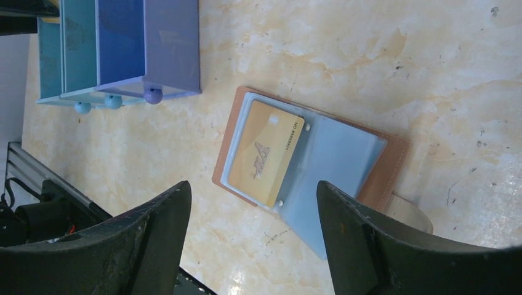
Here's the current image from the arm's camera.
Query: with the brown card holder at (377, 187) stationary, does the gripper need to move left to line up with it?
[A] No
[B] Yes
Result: A
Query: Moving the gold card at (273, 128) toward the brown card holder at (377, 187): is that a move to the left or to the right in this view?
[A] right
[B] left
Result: A
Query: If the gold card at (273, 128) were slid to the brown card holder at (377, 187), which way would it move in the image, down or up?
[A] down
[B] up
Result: A
